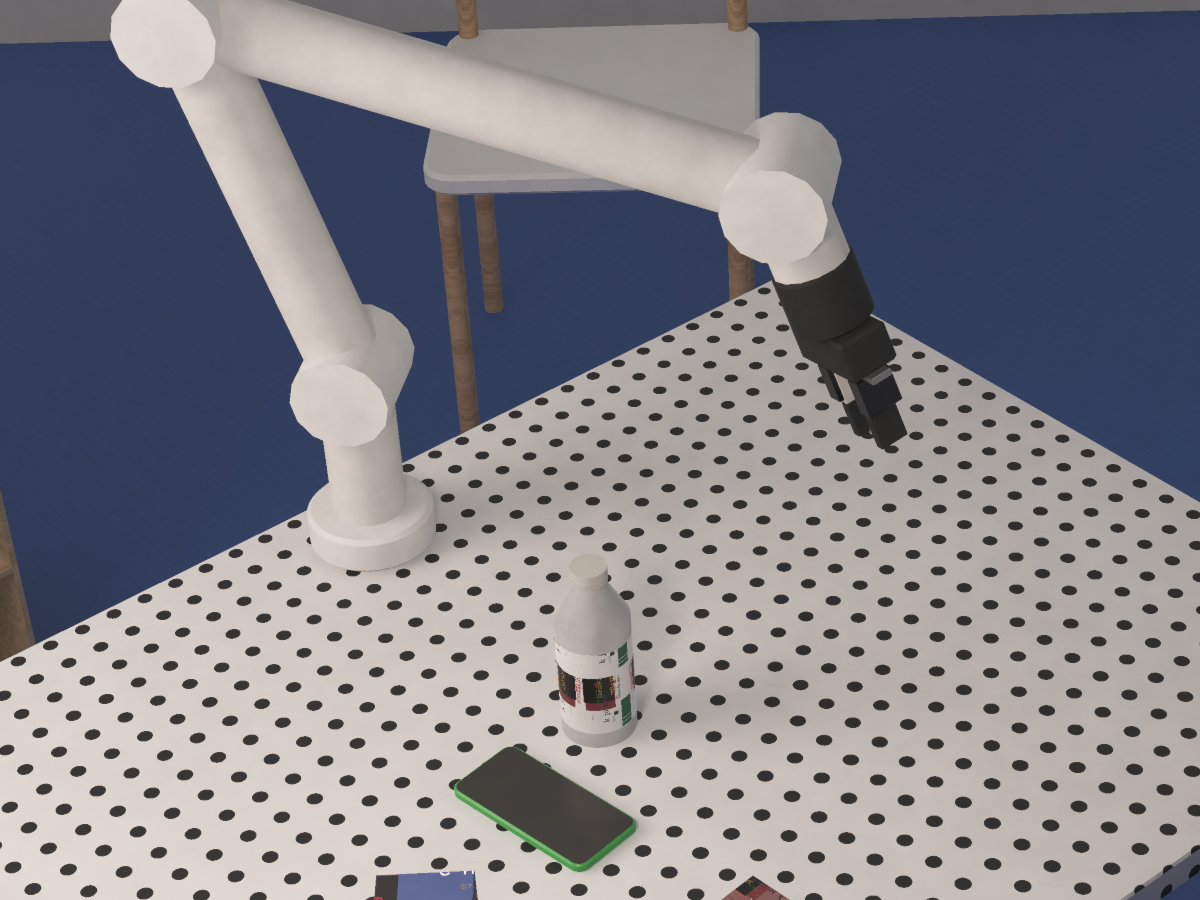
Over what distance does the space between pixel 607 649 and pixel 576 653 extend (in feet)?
0.081

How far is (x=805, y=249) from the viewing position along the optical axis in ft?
7.027

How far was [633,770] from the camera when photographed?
7.121 feet

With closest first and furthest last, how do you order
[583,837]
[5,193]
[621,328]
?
[583,837], [621,328], [5,193]

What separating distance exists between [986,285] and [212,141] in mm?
2116

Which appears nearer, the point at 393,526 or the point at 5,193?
the point at 393,526

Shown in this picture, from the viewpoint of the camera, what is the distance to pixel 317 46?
212.9 cm

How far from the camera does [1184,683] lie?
2.218m

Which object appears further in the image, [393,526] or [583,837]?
[393,526]

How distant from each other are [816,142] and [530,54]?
169.8 centimetres

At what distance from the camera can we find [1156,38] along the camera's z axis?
4.712 meters

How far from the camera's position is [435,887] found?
1771mm

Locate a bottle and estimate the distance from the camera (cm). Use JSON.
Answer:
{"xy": [594, 657], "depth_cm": 213.9}

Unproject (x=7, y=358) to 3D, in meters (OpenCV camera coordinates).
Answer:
(-0.888, -0.137, 4.092)

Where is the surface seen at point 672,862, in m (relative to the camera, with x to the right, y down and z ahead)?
(0.055, 0.315, 2.084)

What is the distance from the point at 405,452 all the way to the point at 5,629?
0.661m

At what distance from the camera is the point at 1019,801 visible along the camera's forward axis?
211.8 centimetres

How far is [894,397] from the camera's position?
2.226 metres
